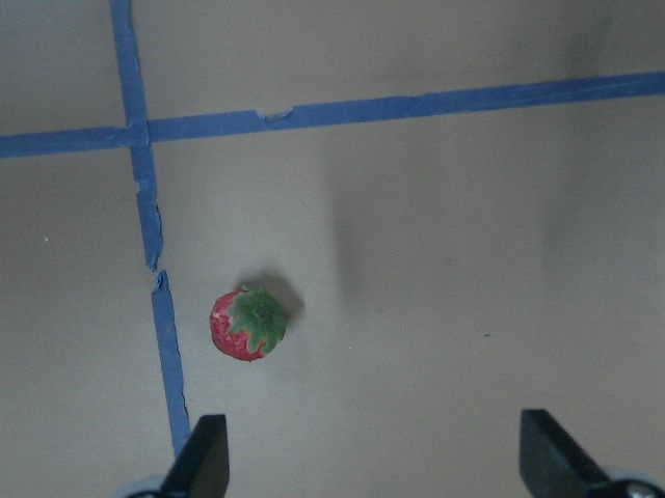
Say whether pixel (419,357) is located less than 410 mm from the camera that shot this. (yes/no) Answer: yes
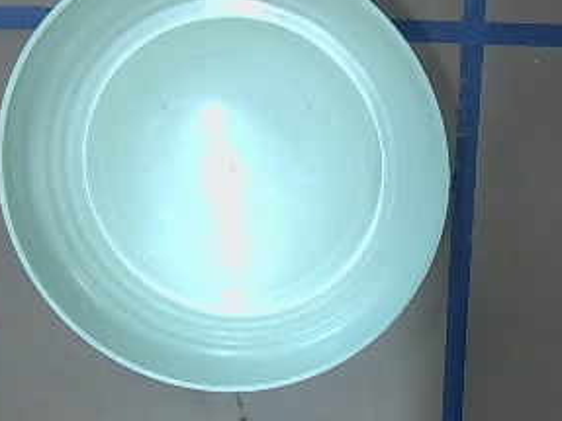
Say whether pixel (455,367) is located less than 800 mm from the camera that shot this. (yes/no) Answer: yes
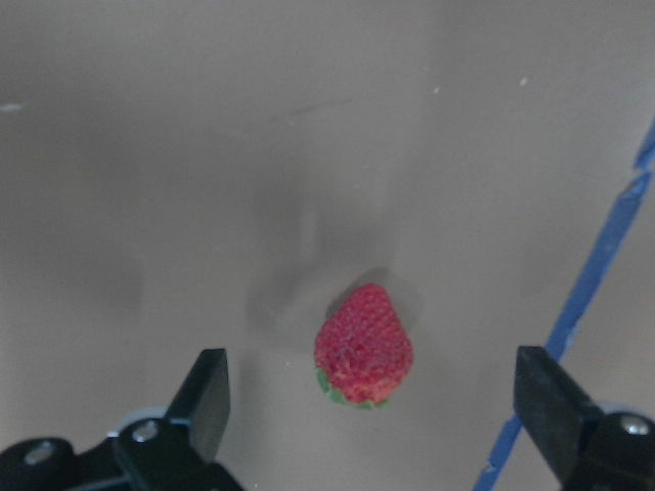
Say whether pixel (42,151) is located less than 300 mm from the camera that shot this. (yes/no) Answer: yes
